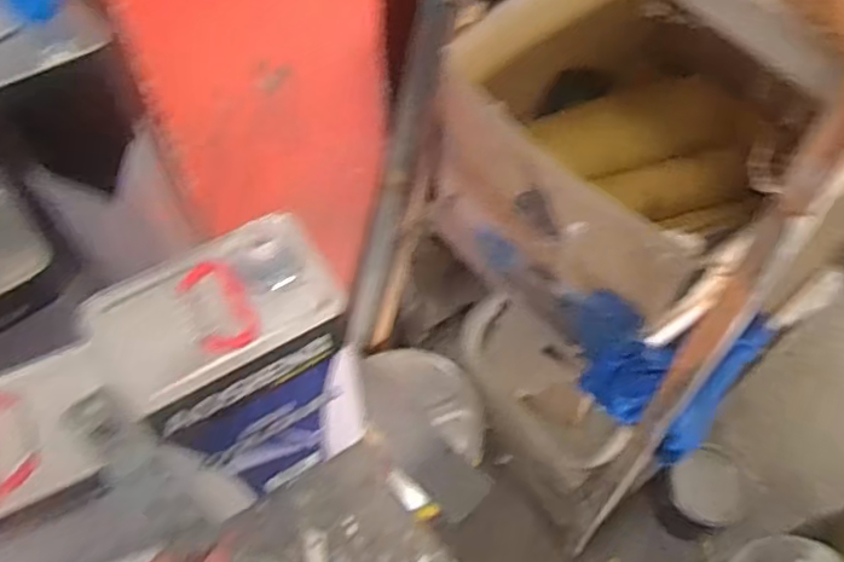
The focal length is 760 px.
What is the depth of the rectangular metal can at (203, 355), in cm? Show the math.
Opposite edges: (183, 256), (293, 478)
True span ≈ 20.7 cm
Apparent span = √((293 - 183)² + (478 - 256)²) = 248 px
Depth = focal length × true span / apparent span = 760 × 20.7 / 248 = 63.4 cm
